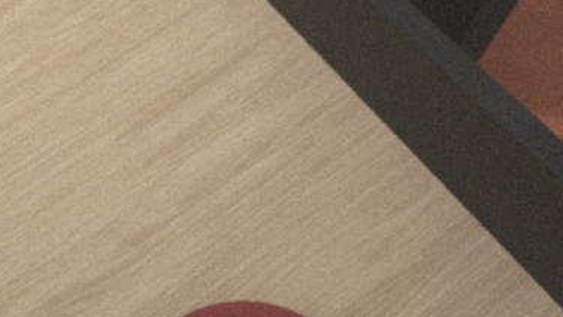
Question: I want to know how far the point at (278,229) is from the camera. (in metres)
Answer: That's 0.476 metres.

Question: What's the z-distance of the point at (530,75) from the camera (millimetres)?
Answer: Around 1489 millimetres.

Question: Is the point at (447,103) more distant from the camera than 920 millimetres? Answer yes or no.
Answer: no

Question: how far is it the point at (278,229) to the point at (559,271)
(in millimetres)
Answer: 198 millimetres

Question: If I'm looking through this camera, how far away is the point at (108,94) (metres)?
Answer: About 0.514 metres from the camera.

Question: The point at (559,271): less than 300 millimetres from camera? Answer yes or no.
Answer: no

